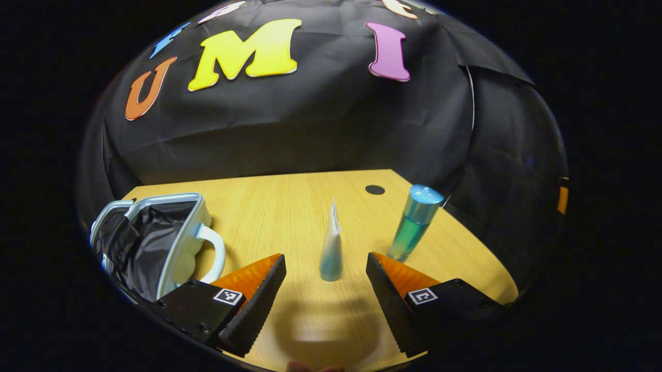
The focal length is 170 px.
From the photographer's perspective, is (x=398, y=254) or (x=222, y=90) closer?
(x=398, y=254)

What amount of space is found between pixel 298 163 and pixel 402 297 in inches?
17.98

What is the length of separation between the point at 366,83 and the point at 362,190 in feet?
1.17

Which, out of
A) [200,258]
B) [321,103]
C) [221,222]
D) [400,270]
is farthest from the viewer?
[321,103]

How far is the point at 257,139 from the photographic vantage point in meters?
0.41

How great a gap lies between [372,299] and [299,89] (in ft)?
1.70

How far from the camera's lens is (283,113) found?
0.39 metres

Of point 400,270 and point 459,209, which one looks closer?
point 400,270

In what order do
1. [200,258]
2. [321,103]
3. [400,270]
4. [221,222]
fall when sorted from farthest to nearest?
[321,103] > [221,222] > [200,258] > [400,270]

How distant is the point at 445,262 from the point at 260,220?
1.099ft

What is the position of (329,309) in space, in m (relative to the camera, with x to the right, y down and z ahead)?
(-0.001, 0.158, 0.137)

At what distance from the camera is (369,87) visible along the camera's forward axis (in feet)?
1.28

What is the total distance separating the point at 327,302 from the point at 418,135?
0.60 metres

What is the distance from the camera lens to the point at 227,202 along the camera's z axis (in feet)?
1.10

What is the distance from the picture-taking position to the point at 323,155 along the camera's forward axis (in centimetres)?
47.7

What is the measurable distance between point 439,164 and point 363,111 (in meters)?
0.37

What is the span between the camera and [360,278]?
179 millimetres

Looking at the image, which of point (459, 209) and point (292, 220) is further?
point (459, 209)

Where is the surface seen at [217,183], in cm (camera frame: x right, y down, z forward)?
(-34.5, -1.6, 41.7)

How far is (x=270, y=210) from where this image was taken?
316 mm

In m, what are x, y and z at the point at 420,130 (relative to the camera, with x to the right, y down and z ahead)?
(0.322, -0.233, 0.491)

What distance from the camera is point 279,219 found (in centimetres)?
29.0

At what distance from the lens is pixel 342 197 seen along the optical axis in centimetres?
36.8
